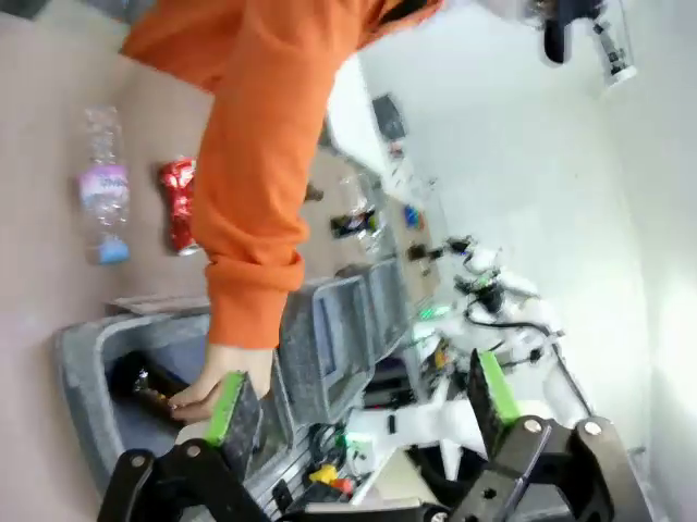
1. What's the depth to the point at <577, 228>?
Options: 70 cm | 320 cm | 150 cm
320 cm
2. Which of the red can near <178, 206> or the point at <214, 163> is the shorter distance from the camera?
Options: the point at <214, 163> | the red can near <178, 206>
the point at <214, 163>
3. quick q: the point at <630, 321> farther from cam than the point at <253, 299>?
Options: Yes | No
Yes
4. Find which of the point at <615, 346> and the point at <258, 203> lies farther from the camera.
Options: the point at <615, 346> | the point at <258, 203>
the point at <615, 346>
